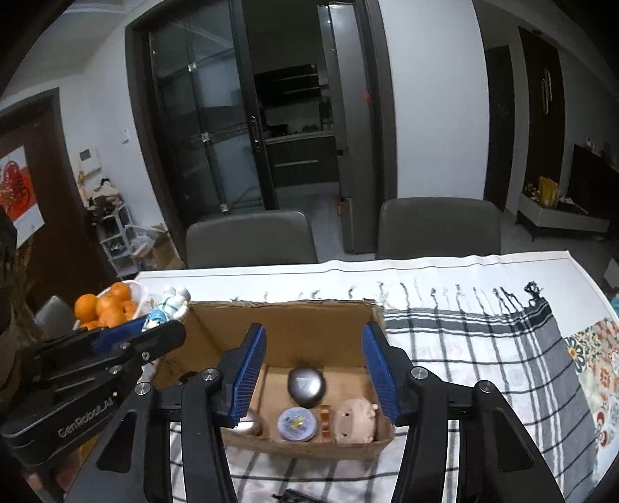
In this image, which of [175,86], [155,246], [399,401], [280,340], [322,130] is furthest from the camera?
[322,130]

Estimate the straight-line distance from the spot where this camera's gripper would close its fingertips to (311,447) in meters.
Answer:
0.100

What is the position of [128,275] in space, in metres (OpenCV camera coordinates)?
(-1.452, 0.068, 1.470)

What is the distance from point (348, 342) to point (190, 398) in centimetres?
24.2

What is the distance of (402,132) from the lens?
1.030 metres

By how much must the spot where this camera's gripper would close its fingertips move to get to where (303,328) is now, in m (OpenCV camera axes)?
(-0.012, 0.036, 0.145)

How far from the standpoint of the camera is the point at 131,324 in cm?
13.0

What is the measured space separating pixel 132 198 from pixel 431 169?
2003 mm

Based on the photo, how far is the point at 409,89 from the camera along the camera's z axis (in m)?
0.878

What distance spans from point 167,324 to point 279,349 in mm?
202

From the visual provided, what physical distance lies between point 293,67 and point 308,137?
1057mm

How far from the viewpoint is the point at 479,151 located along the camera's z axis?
100.3 centimetres

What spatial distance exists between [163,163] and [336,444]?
179.1 cm

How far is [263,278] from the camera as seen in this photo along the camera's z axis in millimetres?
543

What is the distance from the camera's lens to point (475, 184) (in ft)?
3.703

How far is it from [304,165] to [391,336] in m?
3.014

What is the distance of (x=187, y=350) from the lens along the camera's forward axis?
0.252 meters

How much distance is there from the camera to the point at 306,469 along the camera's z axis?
8.53 inches

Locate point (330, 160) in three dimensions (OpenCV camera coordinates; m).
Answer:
(0.228, -1.398, 2.923)

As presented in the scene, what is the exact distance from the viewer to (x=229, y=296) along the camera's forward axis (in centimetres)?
50.8

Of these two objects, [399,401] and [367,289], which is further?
[367,289]

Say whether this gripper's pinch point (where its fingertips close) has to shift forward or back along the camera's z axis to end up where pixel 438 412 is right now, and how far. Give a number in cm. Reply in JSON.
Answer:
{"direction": "back", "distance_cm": 7.5}

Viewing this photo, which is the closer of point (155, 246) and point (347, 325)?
point (347, 325)

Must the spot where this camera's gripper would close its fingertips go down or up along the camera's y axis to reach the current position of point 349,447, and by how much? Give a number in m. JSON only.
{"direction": "down", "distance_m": 0.093}

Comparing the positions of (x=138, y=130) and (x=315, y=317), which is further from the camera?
(x=138, y=130)

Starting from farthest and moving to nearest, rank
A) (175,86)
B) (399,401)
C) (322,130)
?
(322,130)
(175,86)
(399,401)

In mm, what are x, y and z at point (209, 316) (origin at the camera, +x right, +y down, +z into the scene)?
(-132, 63, 280)
